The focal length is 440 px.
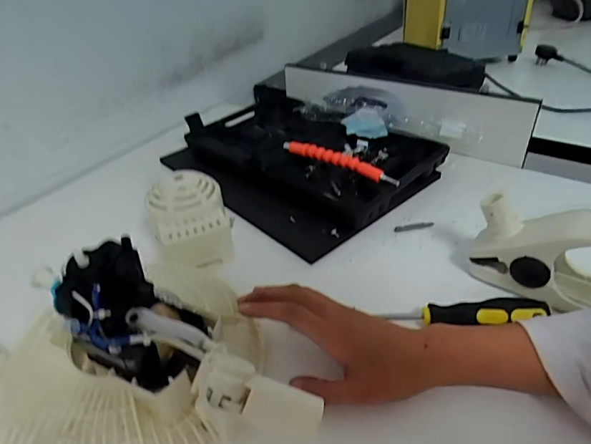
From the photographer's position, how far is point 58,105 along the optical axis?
1.994ft

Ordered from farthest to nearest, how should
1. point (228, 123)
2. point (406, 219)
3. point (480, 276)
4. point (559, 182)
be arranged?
point (228, 123) → point (559, 182) → point (406, 219) → point (480, 276)

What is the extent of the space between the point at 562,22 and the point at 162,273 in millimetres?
1143

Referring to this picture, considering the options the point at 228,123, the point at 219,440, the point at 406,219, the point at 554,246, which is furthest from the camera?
the point at 228,123

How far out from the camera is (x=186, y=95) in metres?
0.818

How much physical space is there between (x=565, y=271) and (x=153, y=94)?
2.122ft

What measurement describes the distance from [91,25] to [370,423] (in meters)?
0.632

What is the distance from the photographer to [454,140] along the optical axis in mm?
606

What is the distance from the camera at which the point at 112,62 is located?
658mm

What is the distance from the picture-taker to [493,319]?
0.376 m

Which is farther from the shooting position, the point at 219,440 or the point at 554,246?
the point at 554,246

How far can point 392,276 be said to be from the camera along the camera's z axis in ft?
1.542

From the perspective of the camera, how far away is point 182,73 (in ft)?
2.578

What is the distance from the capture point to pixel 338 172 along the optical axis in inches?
21.48

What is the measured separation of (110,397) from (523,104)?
0.580 metres

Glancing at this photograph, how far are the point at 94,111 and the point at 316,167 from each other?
13.87 inches

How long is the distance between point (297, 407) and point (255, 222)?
0.282m

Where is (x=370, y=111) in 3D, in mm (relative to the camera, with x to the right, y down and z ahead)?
(112, -164, 647)

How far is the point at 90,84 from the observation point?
25.29 inches

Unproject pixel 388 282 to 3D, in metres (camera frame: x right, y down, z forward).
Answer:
(0.100, 0.065, 0.470)

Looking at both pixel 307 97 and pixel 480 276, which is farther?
pixel 307 97

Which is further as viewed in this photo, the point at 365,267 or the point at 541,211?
the point at 541,211

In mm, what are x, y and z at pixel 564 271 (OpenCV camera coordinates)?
(259, 48, 419)
